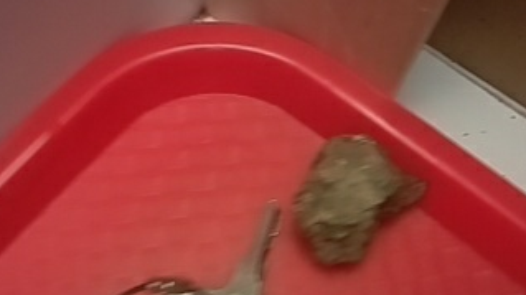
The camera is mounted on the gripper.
How wide do my fingers need to spread to hold the brown rock at pixel (353, 187) (mm)? Number only. 30
Work out how far the brown rock at pixel (353, 187) is from the camera's viewpoint. Give it in mm. Number only. 144
Determine the distance from the red tray at pixel (140, 177) to the brown rock at pixel (353, 187). Give it in mm. Number only. 71
